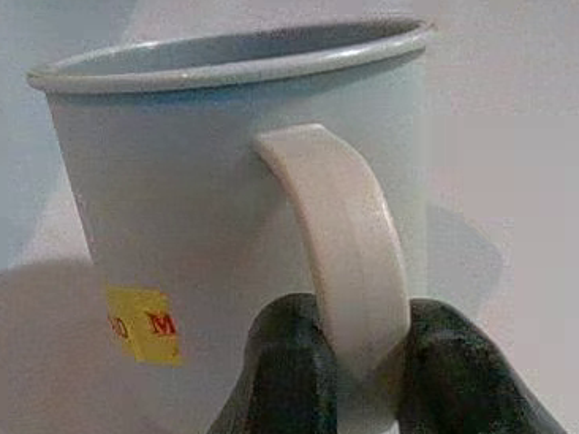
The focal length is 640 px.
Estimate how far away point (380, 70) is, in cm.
11.2
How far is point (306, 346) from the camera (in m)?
0.080
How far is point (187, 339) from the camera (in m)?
0.130
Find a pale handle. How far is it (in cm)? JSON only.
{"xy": [345, 252], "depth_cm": 8.1}
